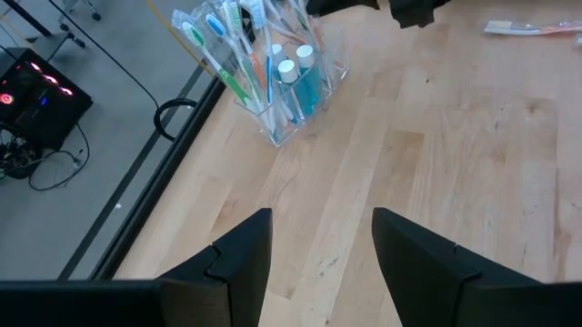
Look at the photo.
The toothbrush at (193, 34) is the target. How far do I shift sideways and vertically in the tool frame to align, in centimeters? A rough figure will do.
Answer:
Shift 12cm to the left and 8cm up.
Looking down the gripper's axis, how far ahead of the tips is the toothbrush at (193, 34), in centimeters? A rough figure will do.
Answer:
Something like 26cm.
